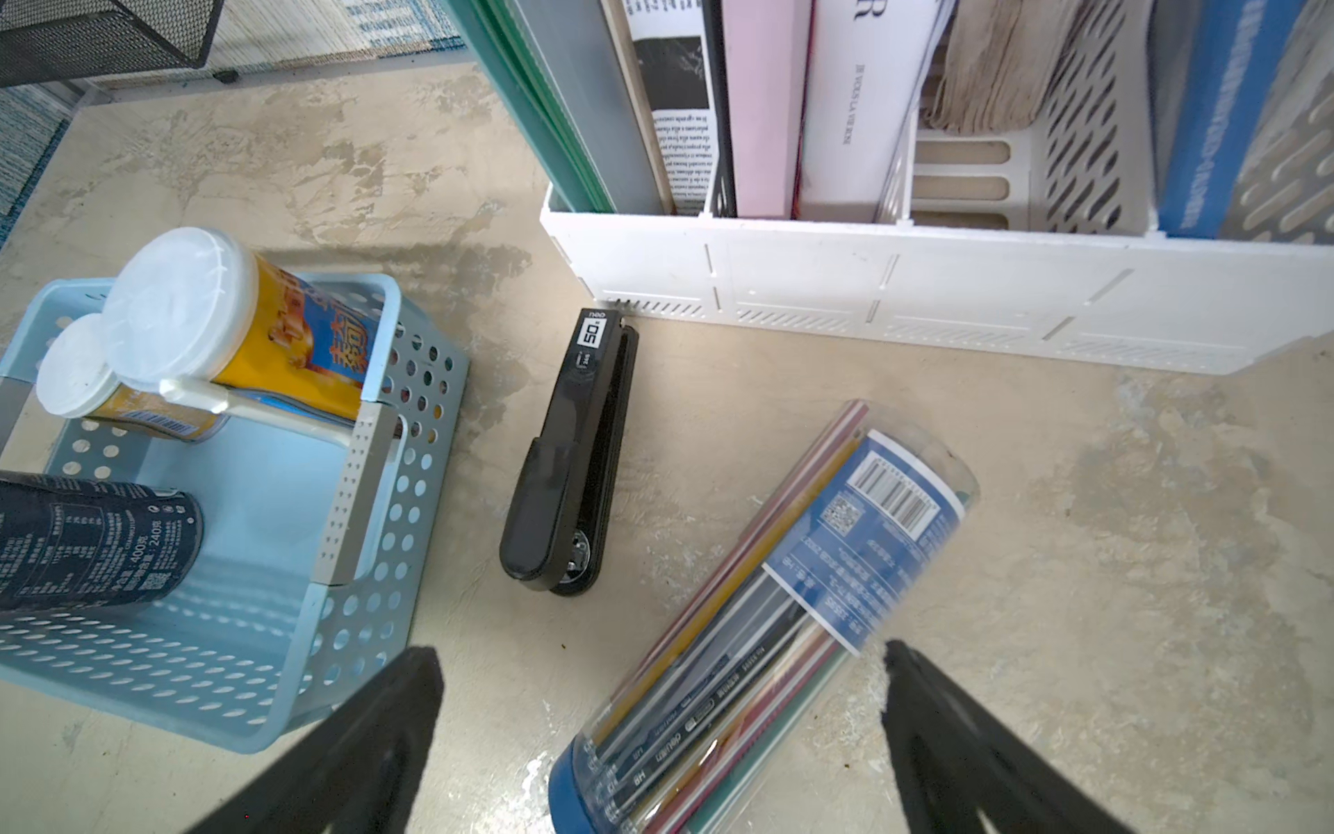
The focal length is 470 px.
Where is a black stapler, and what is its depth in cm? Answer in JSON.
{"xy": [571, 463], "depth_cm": 23.2}
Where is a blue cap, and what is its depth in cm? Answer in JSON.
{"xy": [573, 798], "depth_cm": 18.4}
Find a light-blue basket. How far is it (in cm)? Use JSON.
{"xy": [217, 651], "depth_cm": 28.6}
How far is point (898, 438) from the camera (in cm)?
18.9
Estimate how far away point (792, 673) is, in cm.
18.6
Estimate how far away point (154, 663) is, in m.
0.259
